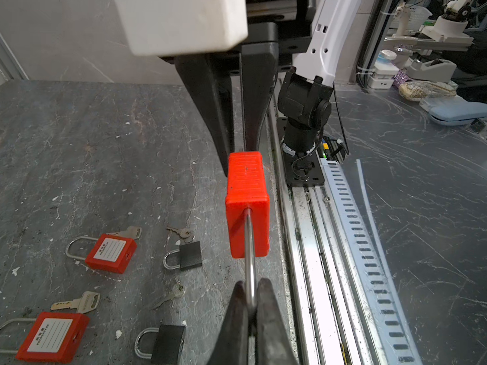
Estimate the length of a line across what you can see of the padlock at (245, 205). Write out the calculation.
Real span ≈ 2.0 cm
Edge pixels: (225, 205), (269, 205)
Apparent span = 269 − 225 = 44 px
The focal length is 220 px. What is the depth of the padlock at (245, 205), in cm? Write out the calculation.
Depth = focal length × real span / apparent span = 220 × 2.0 / 44 = 10.0 cm
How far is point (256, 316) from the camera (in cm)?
7.6
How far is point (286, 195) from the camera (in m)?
0.396
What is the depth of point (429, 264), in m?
0.321
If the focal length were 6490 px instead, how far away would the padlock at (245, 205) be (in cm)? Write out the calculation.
Depth = focal length × real span / apparent span = 6490 × 2.0 / 44 = 295.0 cm
